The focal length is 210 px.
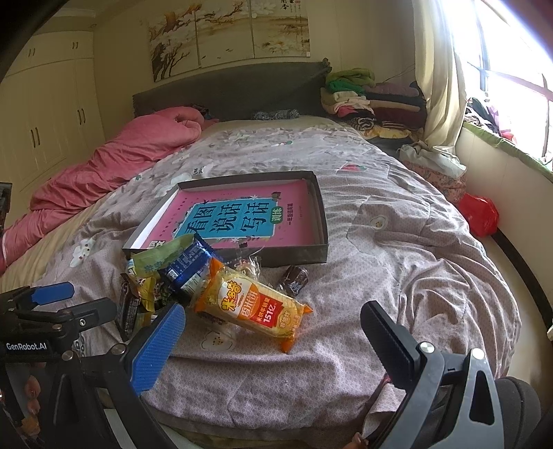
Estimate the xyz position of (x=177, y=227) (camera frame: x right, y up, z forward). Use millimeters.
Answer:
(-170, 25, 348)

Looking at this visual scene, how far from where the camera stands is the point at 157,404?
14.1 cm

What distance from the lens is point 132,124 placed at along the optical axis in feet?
2.155

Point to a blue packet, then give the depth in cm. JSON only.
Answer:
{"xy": [190, 264], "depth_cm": 22.2}

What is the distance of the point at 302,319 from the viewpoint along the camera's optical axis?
0.197m

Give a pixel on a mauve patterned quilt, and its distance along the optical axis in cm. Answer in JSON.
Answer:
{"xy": [397, 242], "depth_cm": 29.3}

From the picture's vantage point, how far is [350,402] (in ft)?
0.445

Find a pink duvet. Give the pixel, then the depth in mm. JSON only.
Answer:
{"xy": [114, 162], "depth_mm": 614}

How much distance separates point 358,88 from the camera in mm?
1341

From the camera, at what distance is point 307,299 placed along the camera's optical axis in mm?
217

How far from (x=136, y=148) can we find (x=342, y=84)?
164.0 cm

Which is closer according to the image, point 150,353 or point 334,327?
point 150,353

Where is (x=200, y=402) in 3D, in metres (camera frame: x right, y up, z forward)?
(-0.068, -0.149, 0.146)

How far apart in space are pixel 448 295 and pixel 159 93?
2.735 m

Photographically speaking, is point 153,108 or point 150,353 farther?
point 153,108

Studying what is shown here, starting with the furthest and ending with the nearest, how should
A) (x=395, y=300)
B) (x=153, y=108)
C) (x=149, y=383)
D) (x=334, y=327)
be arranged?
(x=153, y=108)
(x=395, y=300)
(x=334, y=327)
(x=149, y=383)

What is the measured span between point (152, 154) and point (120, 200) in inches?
15.63

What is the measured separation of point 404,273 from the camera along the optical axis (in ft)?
0.755

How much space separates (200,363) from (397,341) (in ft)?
0.592

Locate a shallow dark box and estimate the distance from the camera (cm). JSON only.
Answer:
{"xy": [321, 221], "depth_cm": 28.7}

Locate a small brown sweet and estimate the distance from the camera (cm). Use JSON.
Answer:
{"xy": [294, 280], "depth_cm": 22.6}

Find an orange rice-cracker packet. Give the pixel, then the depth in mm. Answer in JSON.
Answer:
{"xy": [252, 306], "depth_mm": 176}

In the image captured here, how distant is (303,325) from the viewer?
19.2 centimetres
